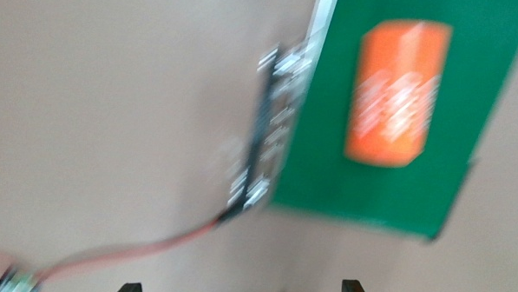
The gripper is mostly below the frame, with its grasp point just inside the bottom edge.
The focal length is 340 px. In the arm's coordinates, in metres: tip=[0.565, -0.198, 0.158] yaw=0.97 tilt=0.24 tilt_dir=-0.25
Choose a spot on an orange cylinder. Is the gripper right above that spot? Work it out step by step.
Orange cylinder: pixel (403, 56)
Spot straight below the gripper: (241, 201)
Gap right in the image ≈ 0.110 m
Gap up in the image ≈ 0.107 m
Image right, in the arm's axes = (cos(yaw), sin(yaw)) = (cos(0.97), sin(0.97)) = (0.565, 0.825)
Image up, in the arm's axes = (-sin(yaw), cos(yaw)) = (-0.825, 0.565)
Move = gap right * image right + gap up * image up = 0.110 * (0.565, 0.825) + 0.107 * (-0.825, 0.565) = (-0.026, 0.151) m
New position = tip + move = (0.565, -0.198) + (-0.026, 0.151) = (0.539, -0.047) m
Distance to move = sqrt((-0.026)^2 + 0.151^2) = 0.153 m
Lined up (within 0.02 m)? 0.153 >= 0.02, so no
